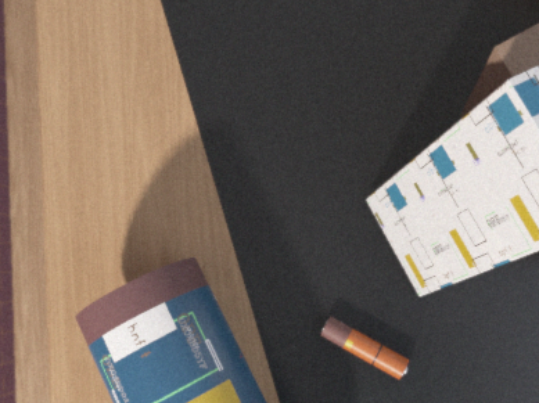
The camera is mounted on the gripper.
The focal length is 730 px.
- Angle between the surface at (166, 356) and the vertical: 74°
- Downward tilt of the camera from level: 80°
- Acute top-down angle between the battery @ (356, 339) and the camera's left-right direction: 29°
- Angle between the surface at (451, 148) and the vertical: 23°
